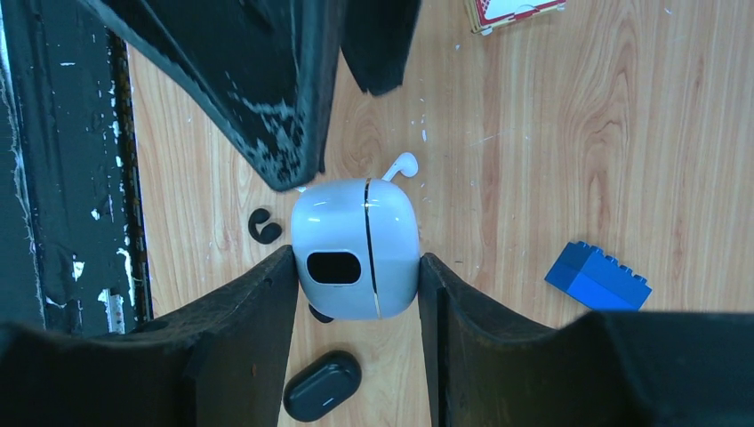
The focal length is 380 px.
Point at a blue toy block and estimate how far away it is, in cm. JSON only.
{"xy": [597, 275], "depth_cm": 29.2}
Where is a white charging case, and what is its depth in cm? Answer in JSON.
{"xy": [342, 222], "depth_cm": 12.3}
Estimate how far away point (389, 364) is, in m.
0.318
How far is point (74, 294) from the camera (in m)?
0.282
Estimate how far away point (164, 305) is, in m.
0.291
